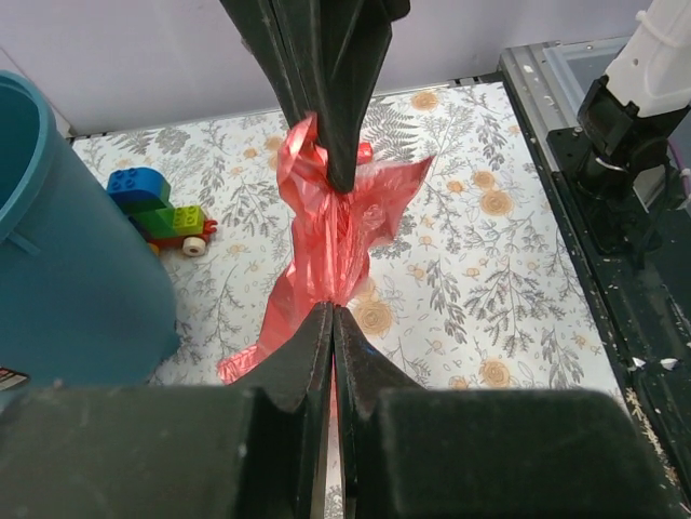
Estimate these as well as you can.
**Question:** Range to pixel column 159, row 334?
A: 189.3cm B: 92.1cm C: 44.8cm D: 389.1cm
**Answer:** C

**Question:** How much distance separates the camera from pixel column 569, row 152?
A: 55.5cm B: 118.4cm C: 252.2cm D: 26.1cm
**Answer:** A

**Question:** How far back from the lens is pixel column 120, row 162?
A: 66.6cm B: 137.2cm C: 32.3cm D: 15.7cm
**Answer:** A

